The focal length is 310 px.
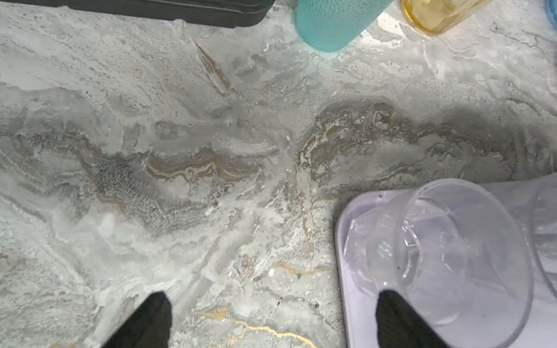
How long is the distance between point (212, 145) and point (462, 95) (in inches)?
9.86

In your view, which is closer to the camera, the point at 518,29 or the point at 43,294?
the point at 43,294

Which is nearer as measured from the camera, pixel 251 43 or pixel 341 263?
pixel 341 263

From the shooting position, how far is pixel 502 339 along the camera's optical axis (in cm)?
17.3

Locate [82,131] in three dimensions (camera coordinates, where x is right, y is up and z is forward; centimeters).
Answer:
(-14.8, 3.1, 23.3)

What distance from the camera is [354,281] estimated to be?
0.248m

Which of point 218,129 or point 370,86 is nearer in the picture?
point 218,129

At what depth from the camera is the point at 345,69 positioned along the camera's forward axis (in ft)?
0.945

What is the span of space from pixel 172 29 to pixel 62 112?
107 millimetres

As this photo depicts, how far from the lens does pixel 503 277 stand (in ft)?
0.620

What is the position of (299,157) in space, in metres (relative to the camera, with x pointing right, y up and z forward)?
(0.018, 0.015, 0.264)

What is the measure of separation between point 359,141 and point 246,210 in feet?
0.376

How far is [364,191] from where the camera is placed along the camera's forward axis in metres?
0.271

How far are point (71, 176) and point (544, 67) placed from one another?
0.475 m

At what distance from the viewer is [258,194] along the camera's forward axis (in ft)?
0.827

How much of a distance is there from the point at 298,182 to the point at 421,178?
115 mm

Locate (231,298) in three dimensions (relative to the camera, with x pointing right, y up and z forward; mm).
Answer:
(-34, -82, 236)

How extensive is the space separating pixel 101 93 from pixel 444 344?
260 millimetres

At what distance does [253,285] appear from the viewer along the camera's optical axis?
240mm

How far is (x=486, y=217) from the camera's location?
0.192 metres

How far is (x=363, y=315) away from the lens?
248 mm

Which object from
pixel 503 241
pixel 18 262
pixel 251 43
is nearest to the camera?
pixel 503 241

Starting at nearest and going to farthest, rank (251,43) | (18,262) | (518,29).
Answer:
1. (18,262)
2. (251,43)
3. (518,29)
